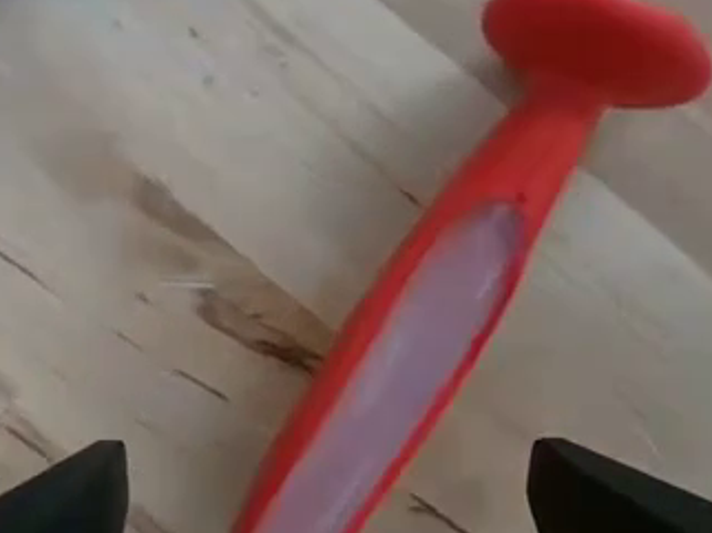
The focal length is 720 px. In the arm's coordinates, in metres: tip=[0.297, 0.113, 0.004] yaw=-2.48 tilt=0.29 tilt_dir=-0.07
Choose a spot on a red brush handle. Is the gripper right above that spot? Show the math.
Red brush handle: pixel (383, 423)
Spot straight below the gripper: (343, 465)
Error right in the image ~ 0.007 m
Error up in the image ~ 0.012 m
Image right, in the arm's axes = (cos(yaw), sin(yaw)) = (cos(-2.48), sin(-2.48)) = (-0.789, -0.614)
Image up, in the arm's axes = (-sin(yaw), cos(yaw)) = (0.614, -0.789)
Move = error right * image right + error up * image up = 0.007 * (-0.789, -0.614) + 0.012 * (0.614, -0.789) = (0.002, -0.014) m
New position = tip + move = (0.297, 0.113) + (0.002, -0.014) = (0.299, 0.099) m
Distance to move = sqrt(0.002**2 + (-0.014)**2) = 0.014 m
Lined up (within 0.02 m)? 0.014 < 0.02, so yes
